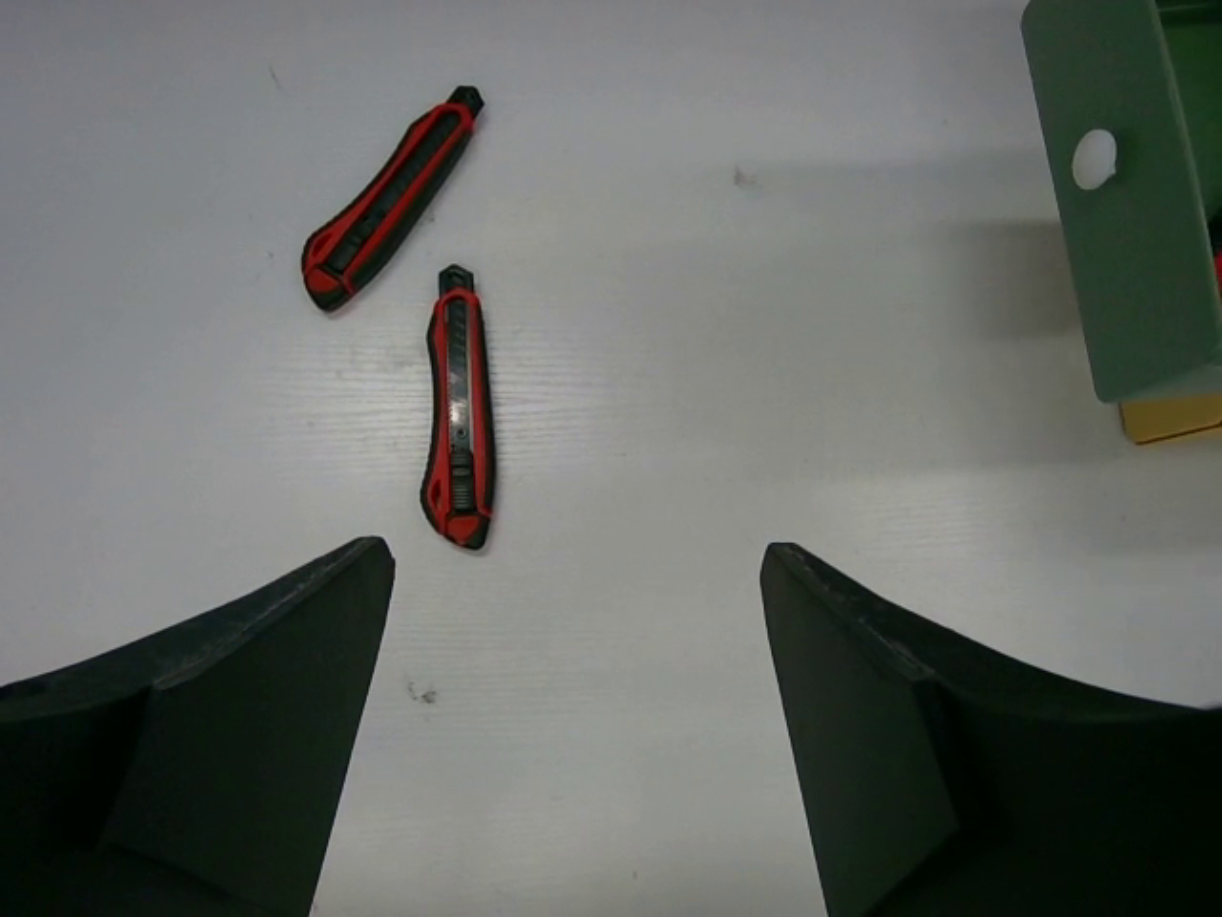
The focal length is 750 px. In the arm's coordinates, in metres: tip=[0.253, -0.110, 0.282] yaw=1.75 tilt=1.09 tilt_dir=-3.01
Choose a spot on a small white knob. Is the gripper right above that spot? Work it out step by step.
Small white knob: pixel (1096, 153)
Spot straight below the gripper: (552, 598)
Offset right in the picture ~ 0.199 m
Offset up in the picture ~ 0.160 m
Picture right, in the arm's axes = (cos(yaw), sin(yaw)) = (cos(1.75), sin(1.75)) = (-0.178, 0.984)
Picture up, in the arm's axes = (-sin(yaw), cos(yaw)) = (-0.984, -0.178)
Move = offset right * picture right + offset up * picture up = 0.199 * (-0.178, 0.984) + 0.160 * (-0.984, -0.178) = (-0.193, 0.167) m
Goal = tip + move = (0.253, -0.110) + (-0.193, 0.167) = (0.060, 0.057) m
Length of the move = sqrt((-0.193)**2 + 0.167**2) = 0.255 m
Lined up (within 0.02 m)? 0.255 >= 0.02, so no
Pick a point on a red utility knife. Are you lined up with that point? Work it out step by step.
Red utility knife: pixel (354, 247)
Spot straight below the gripper: (552, 598)
Offset right in the picture ~ -0.114 m
Offset up in the picture ~ 0.193 m
Picture right, in the arm's axes = (cos(yaw), sin(yaw)) = (cos(1.75), sin(1.75)) = (-0.178, 0.984)
Picture up, in the arm's axes = (-sin(yaw), cos(yaw)) = (-0.984, -0.178)
Move = offset right * picture right + offset up * picture up = -0.114 * (-0.178, 0.984) + 0.193 * (-0.984, -0.178) = (-0.170, -0.147) m
Goal = tip + move = (0.253, -0.110) + (-0.170, -0.147) = (0.083, -0.257) m
Length of the move = sqrt((-0.170)**2 + (-0.147)**2) = 0.225 m
Lined up (within 0.02 m)? 0.225 >= 0.02, so no
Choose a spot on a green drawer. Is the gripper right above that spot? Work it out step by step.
Green drawer: pixel (1131, 67)
Spot straight below the gripper: (552, 598)
Offset right in the picture ~ 0.199 m
Offset up in the picture ~ 0.180 m
Picture right, in the arm's axes = (cos(yaw), sin(yaw)) = (cos(1.75), sin(1.75)) = (-0.178, 0.984)
Picture up, in the arm's axes = (-sin(yaw), cos(yaw)) = (-0.984, -0.178)
Move = offset right * picture right + offset up * picture up = 0.199 * (-0.178, 0.984) + 0.180 * (-0.984, -0.178) = (-0.213, 0.164) m
Goal = tip + move = (0.253, -0.110) + (-0.213, 0.164) = (0.040, 0.054) m
Length of the move = sqrt((-0.213)**2 + 0.164**2) = 0.269 m
Lined up (within 0.02 m)? 0.269 >= 0.02, so no
